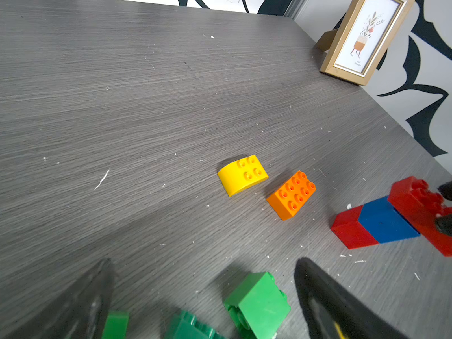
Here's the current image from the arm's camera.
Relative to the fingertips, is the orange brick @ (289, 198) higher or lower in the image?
Higher
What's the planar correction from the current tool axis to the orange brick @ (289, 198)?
10.8 centimeters to the right, then 5.2 centimeters down
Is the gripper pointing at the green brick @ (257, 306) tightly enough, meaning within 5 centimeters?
No
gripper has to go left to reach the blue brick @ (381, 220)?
No
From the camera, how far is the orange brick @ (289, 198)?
About 23.0 centimeters
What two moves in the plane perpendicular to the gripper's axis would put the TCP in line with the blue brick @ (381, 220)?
19.4 centimeters to the right, then 5.5 centimeters down
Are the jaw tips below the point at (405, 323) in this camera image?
No
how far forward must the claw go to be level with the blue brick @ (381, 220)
About 9.2 centimeters
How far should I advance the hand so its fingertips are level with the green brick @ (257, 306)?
About 2.4 centimeters
